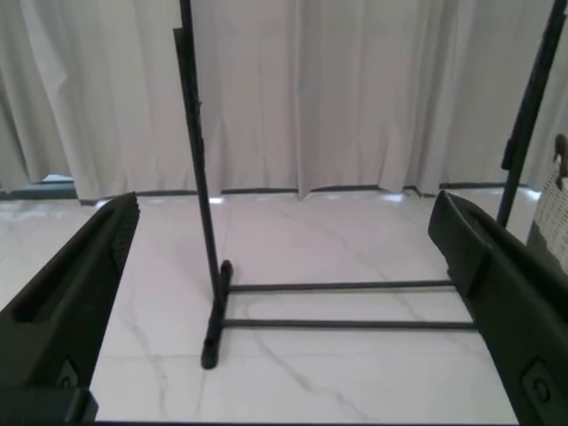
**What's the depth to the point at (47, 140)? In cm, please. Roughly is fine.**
159 centimeters

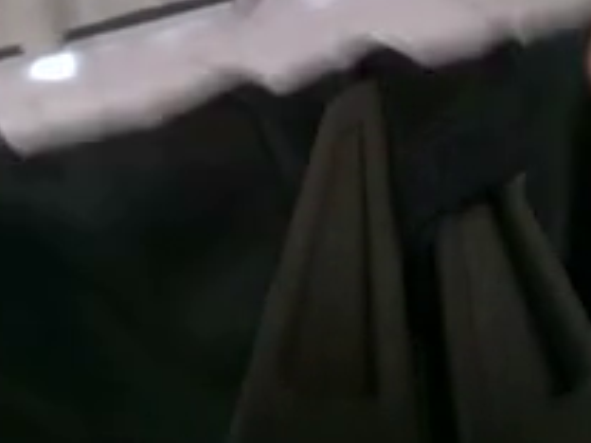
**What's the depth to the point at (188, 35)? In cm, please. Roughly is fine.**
171 centimeters

